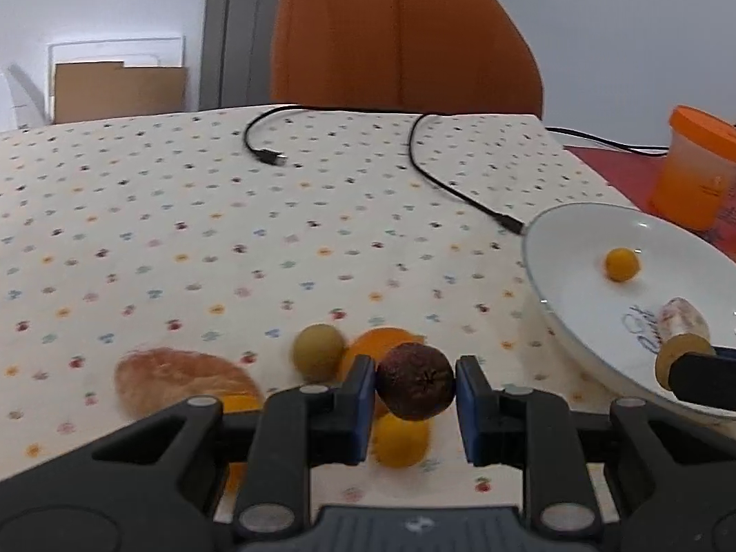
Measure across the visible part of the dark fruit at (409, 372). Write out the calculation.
Physical span ≈ 2.3 cm
Edge pixels: (392, 348), (437, 412)
Span in pixels = sqrt((437 - 392)^2 + (412 - 348)^2) = 78 px
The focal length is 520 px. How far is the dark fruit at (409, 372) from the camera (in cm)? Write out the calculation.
Depth = focal length * physical span / span in pixels = 520 * 2.3 / 78 = 15.3 cm
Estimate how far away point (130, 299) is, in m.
0.25
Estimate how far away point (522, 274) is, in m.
0.35
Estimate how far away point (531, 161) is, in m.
0.52
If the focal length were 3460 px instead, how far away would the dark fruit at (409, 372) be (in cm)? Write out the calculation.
Depth = focal length * physical span / span in pixels = 3460 * 2.3 / 78 = 102.0 cm
